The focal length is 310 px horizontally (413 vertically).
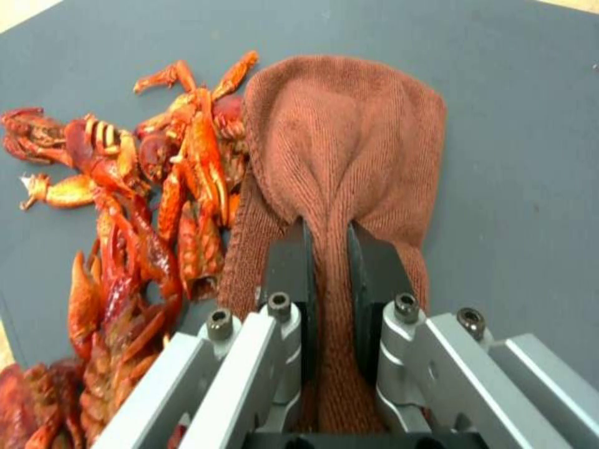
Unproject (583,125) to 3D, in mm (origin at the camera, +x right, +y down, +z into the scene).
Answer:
(191, -50, 204)

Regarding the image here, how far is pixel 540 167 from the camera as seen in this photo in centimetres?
19.0

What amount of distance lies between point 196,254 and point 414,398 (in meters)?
0.11

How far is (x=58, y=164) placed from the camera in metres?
0.23

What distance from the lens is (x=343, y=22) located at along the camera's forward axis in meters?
0.30

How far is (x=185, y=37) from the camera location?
1.067 ft

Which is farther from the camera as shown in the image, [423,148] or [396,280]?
[423,148]

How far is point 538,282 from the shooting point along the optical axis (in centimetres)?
15.5

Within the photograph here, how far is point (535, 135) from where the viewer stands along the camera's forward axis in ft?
0.67

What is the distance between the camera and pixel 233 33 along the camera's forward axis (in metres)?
0.32

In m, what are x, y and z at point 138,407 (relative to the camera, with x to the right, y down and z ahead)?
(-0.033, 0.029, 0.063)

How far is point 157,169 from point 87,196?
0.06m

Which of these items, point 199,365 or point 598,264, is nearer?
point 199,365

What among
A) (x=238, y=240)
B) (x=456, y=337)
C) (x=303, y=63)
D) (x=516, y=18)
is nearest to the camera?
(x=456, y=337)

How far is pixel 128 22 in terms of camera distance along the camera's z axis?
14.27 inches

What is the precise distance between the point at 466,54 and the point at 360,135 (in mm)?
162

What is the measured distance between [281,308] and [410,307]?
0.04 m

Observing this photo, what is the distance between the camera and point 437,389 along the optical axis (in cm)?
7.3

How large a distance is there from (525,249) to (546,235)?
15 mm

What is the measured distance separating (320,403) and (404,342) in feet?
0.12

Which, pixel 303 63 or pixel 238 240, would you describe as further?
pixel 303 63

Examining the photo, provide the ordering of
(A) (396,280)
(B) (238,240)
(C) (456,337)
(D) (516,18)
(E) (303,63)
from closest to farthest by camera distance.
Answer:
1. (C) (456,337)
2. (A) (396,280)
3. (B) (238,240)
4. (E) (303,63)
5. (D) (516,18)

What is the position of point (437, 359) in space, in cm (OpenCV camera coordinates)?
(3.3, 2.4, 7.3)
